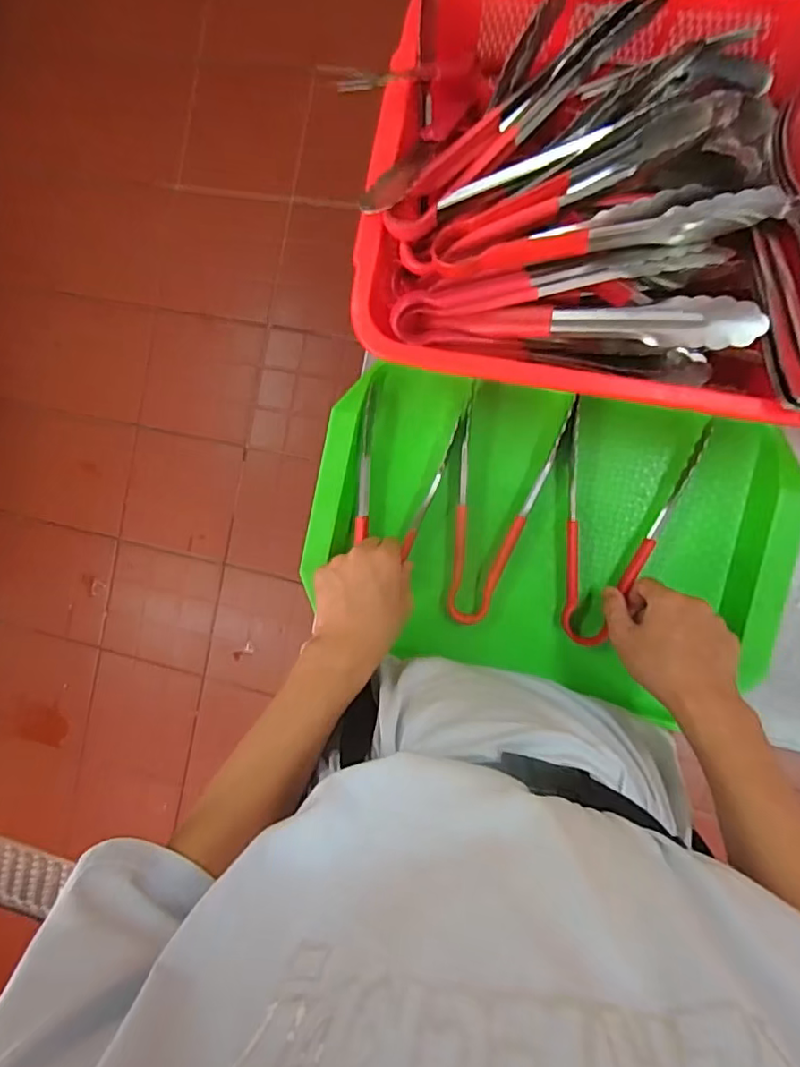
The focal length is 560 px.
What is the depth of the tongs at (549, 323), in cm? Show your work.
Edges: (399, 323), (770, 323)
True size ≈ 28.3 cm
Size in the image = 770 - 399 = 371 px
Distance from the camera = focal length × true size / size in the image = 560 × 28.3 / 371 = 42.7 cm
